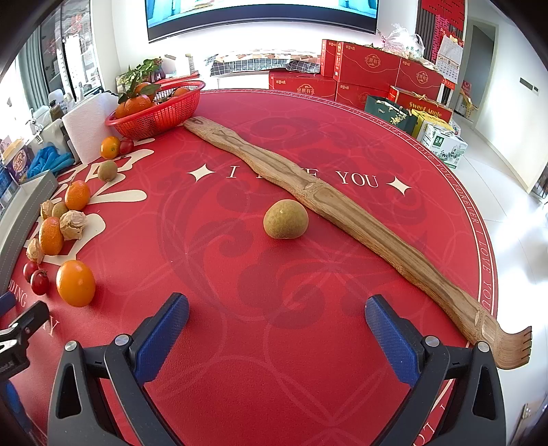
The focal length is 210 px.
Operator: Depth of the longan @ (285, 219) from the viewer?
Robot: Maybe 123 millimeters.
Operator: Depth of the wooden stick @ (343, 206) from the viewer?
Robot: Maybe 145 millimeters.
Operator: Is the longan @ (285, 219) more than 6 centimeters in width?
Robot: No.
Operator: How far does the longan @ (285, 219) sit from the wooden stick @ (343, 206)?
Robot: Roughly 50 millimeters in a straight line.
